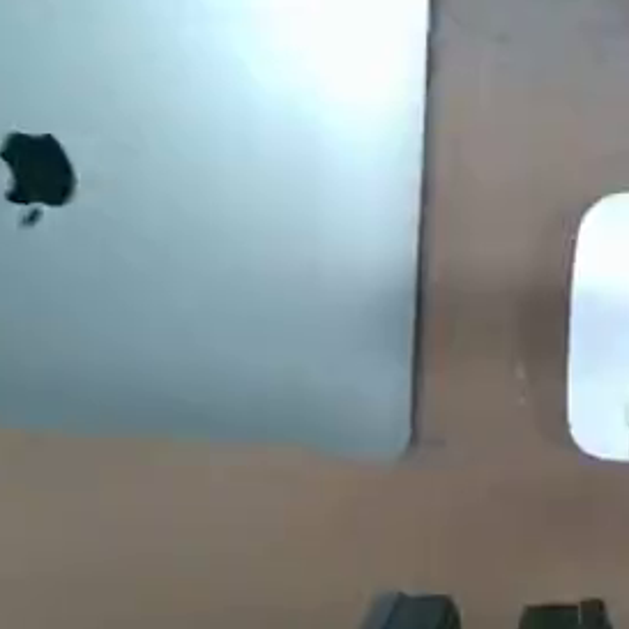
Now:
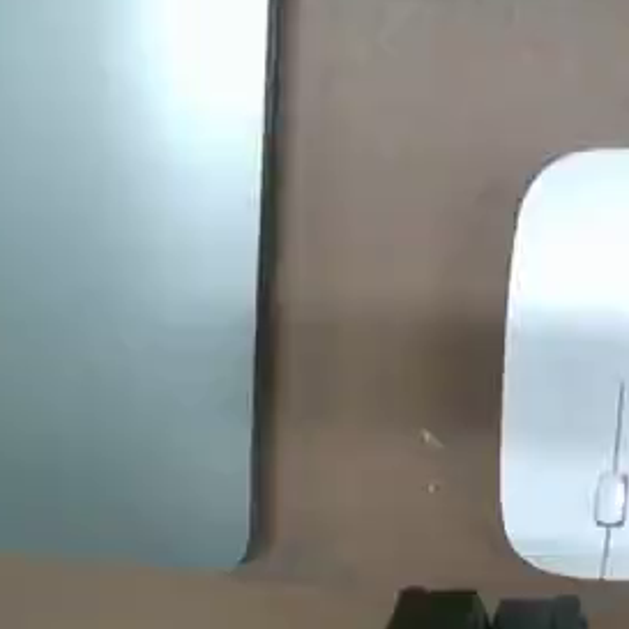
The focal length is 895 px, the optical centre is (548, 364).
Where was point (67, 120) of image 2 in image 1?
[303, 173]
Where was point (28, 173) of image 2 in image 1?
[278, 205]
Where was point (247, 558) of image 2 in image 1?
[409, 446]
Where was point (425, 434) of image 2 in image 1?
[518, 368]
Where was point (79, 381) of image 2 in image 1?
[305, 333]
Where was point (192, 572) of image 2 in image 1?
[369, 455]
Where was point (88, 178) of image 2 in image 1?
[314, 208]
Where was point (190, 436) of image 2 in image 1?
[372, 368]
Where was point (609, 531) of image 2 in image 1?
out of view
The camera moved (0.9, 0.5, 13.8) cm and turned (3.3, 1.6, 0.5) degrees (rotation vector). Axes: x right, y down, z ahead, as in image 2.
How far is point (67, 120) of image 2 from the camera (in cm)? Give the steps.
Same point in image 1: (303, 173)
Lens distortion: small
Without the rotation = (303, 173) rotated by (-3.3, -1.6, -0.5) degrees = (277, 227)
Shift in x = 277 − 67 = 210 px
Pixels from centre = 277 − 548 = -271 px
Depth = (focal length × move right − pixels from centre × move ahead) ÷ shift = (895 × 0.9 − (-271) × 13.8) ÷ 210 = (805.5 − (-3739.8)) ÷ 210 = 4545.3 ÷ 210 = 21.6 cm
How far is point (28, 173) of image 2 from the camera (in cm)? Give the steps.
Same point in image 1: (278, 205)
Lens distortion: small
Without the rotation = (278, 205) rotated by (-3.3, -1.6, -0.5) degrees = (252, 259)
Shift in x = 252 − 28 = 224 px
Pixels from centre = 252 − 548 = -296 px
Depth = (focal length × move right − pixels from centre × move ahead) ÷ shift = (895 × 0.9 − (-296) × 13.8) ÷ 224 = (805.5 − (-4084.8)) ÷ 224 = 4890.3 ÷ 224 = 21.8 cm
